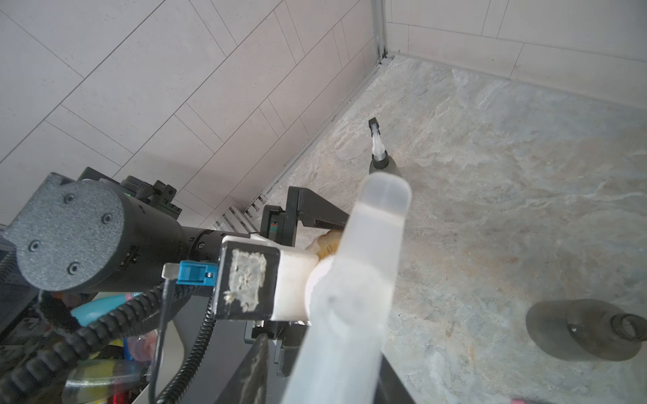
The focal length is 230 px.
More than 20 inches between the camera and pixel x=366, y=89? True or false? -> true
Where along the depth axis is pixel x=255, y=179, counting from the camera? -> 76.7 centimetres
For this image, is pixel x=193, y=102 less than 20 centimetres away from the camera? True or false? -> false
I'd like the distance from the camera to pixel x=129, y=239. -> 13.8 centimetres
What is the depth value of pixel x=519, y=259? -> 43.1 centimetres
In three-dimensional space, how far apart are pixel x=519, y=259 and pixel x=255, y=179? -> 70.3 centimetres
